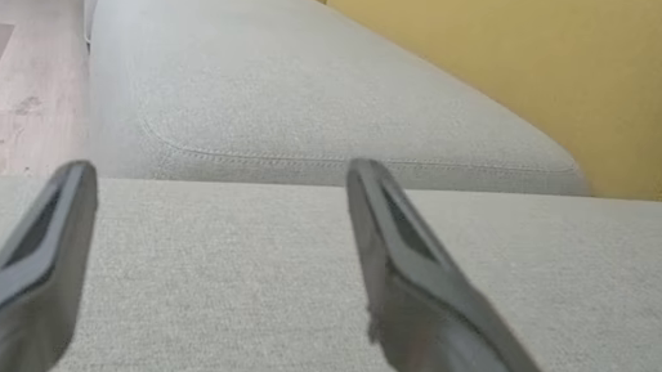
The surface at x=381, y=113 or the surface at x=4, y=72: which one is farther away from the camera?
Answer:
surface at x=4, y=72
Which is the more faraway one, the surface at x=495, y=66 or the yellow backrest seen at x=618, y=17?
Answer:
surface at x=495, y=66
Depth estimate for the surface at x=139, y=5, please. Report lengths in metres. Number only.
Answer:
1.110
